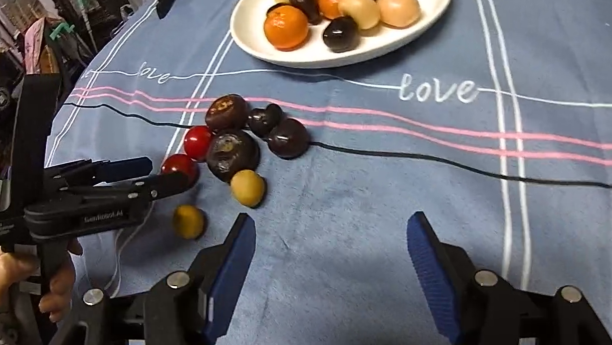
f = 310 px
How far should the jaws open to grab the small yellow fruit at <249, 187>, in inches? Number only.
1.1
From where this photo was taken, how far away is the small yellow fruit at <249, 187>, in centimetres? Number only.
22.0
